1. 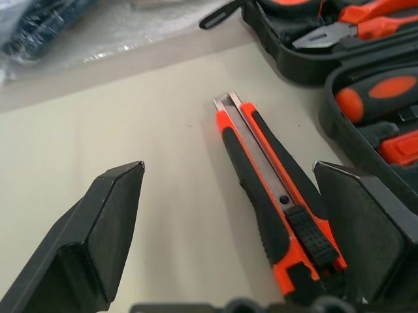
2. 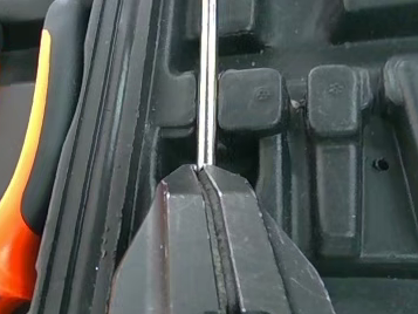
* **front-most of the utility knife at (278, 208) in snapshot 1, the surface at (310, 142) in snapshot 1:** the utility knife at (278, 208) in snapshot 1
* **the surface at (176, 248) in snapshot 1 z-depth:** 5.1 in
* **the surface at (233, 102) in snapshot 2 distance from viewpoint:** 4.6 in
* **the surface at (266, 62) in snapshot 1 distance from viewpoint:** 8.2 in
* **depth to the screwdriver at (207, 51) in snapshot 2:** 5.1 in
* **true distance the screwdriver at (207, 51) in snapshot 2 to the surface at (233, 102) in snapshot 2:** 0.9 in
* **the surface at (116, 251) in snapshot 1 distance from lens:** 2.9 in
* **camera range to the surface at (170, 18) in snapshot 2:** 5.4 in
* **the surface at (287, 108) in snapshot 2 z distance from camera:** 4.6 in
